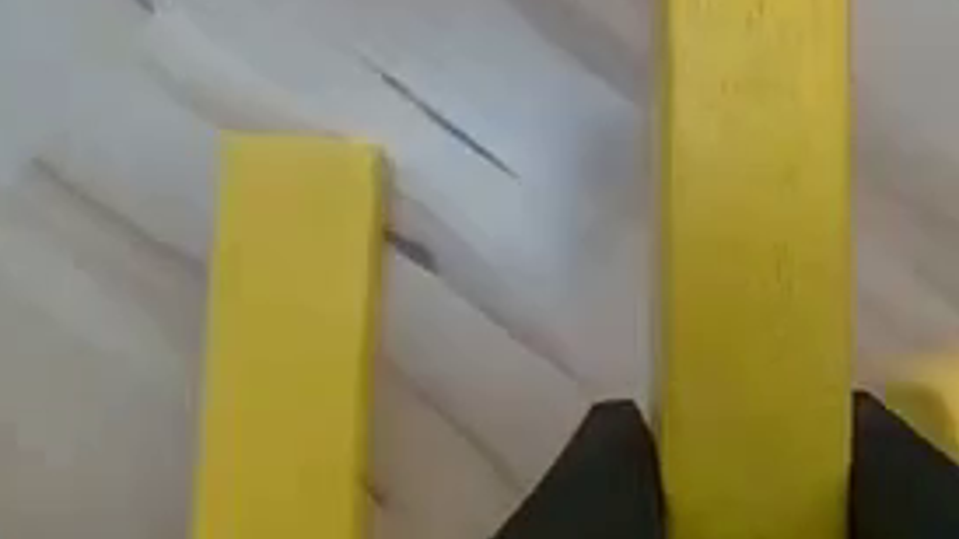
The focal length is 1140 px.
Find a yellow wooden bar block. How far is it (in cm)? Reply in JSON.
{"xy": [754, 187], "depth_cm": 9.1}
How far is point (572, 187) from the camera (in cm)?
19.6
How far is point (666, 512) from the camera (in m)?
0.088
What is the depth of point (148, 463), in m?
0.189
